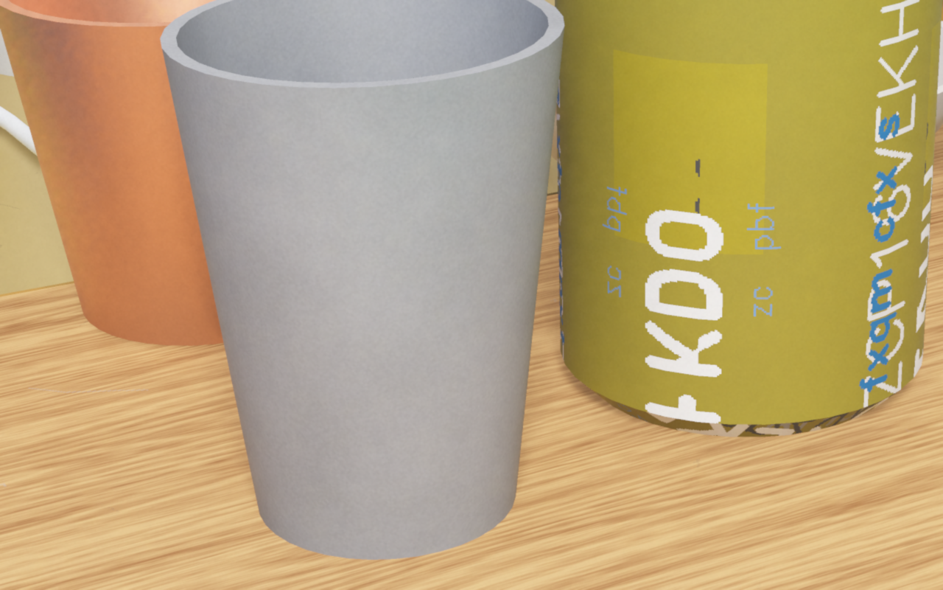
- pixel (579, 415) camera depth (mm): 490
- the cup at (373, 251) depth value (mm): 399
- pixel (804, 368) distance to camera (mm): 465
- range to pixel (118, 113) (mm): 499
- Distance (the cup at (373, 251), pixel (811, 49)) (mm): 103
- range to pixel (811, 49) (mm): 438
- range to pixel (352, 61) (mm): 455
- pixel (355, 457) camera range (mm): 421
